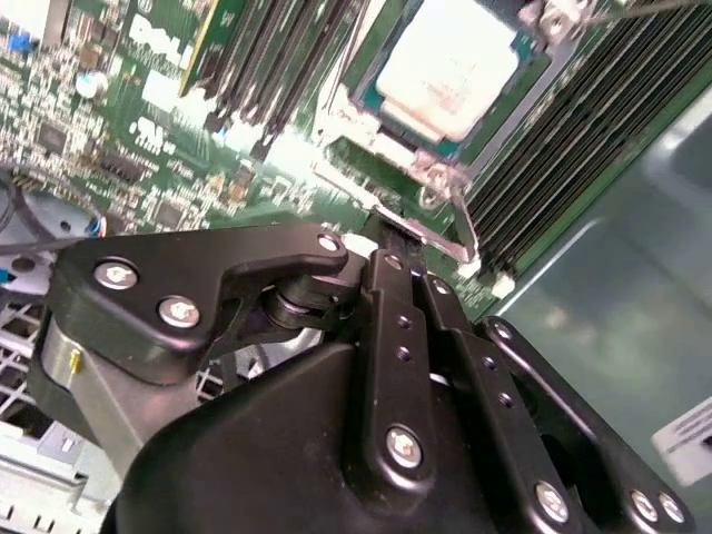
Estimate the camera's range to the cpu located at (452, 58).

16.4 cm.

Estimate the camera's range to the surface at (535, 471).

6.9 cm.

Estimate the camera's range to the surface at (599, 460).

8.7 cm.

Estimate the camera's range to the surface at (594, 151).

18.5 cm.

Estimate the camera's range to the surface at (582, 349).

16.8 cm.

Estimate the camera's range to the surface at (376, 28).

16.4 cm.

